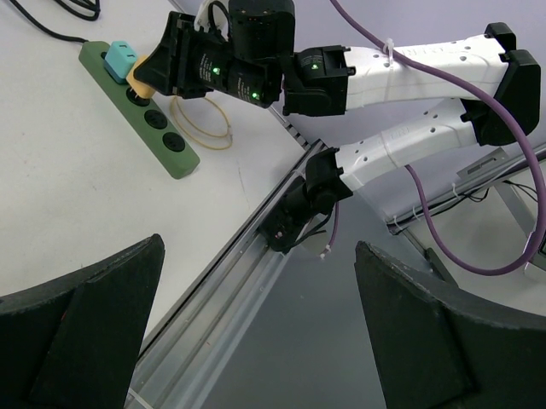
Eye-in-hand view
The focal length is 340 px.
Question: To reach the green power strip, what x, y, z offset in mm should be added to the fingertip position? Axes are the camera's: x forward, y left, z up.
Answer: (358, 165, 126)

Question: The yellow plug's position minus the fingertip position, in camera axes x forward, y left, z up, units of mm: what is it?
Answer: (330, 176, 184)

